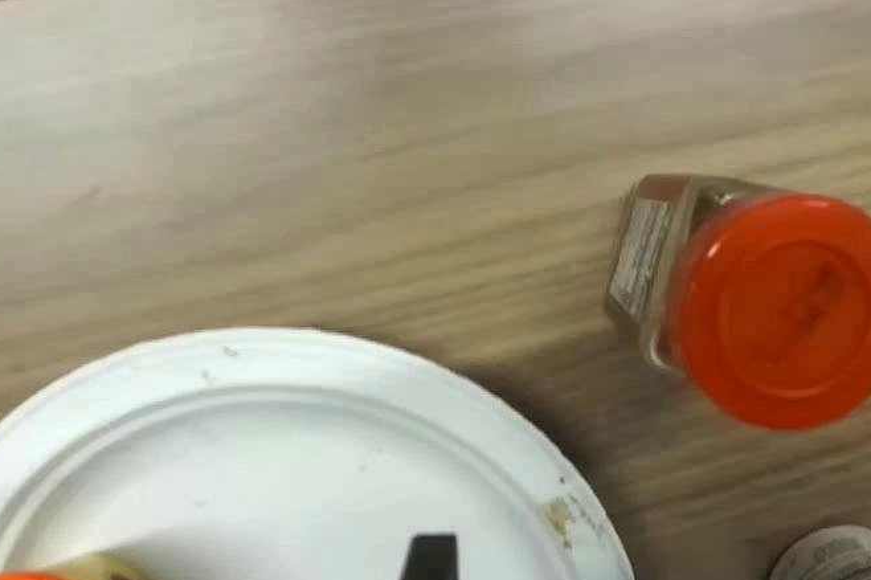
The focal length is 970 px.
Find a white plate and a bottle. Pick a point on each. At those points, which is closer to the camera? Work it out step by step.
White plate: at (248, 454), depth ≈ 28.9 cm
Bottle: at (760, 282), depth ≈ 17.2 cm
Depths: 17.2 < 28.9
Closer: bottle
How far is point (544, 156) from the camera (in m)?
0.27
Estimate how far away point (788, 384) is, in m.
0.18
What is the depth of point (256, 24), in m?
0.26
